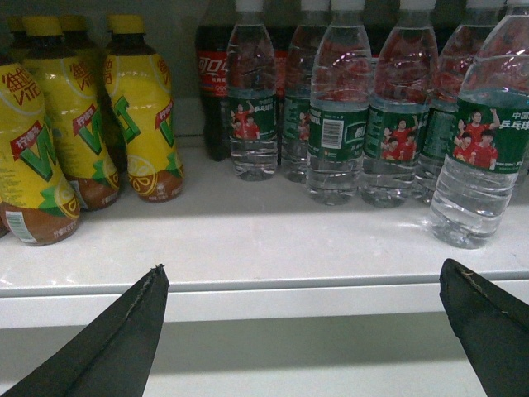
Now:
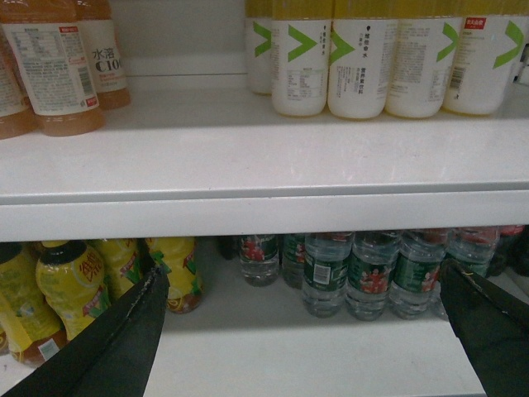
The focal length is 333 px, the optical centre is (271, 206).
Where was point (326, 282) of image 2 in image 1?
[338, 145]
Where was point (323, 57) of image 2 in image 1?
out of view
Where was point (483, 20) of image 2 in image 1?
out of view
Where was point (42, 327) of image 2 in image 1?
out of view
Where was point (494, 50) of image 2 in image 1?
out of view
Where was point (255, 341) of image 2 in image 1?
[247, 225]
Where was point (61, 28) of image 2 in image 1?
out of view
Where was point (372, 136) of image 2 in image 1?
out of view
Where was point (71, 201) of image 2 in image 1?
out of view
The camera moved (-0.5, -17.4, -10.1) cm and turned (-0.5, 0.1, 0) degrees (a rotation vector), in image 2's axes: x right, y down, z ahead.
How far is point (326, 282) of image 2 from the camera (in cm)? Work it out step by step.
Same point in image 1: (338, 145)
Lens distortion: small
Corrected for the turn = (338, 145) rotated by (0.5, -0.1, 0) degrees = (338, 142)
Disparity in y = 142 − 282 = -140 px
Pixels from centre = 142 − 206 = -64 px
Depth = (focal length × move down − pixels from centre × move ahead) / disparity = (333 × (-17.4) − (-64) × (-10.1)) / (-140) = (-5794.2 − 646.4) / (-140) = -6440.6 / (-140) = 46.0 cm
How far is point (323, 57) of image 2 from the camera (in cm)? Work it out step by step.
Same point in image 1: out of view, so can't triangulate
Depth ≈ 34.8 cm
